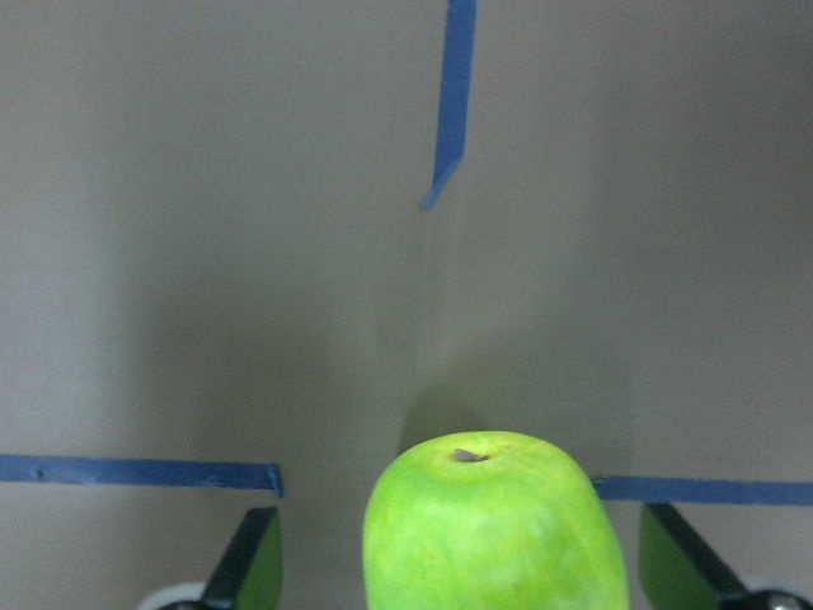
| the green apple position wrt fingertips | 1 centimetre to the right; 0 centimetres down; 0 centimetres forward |
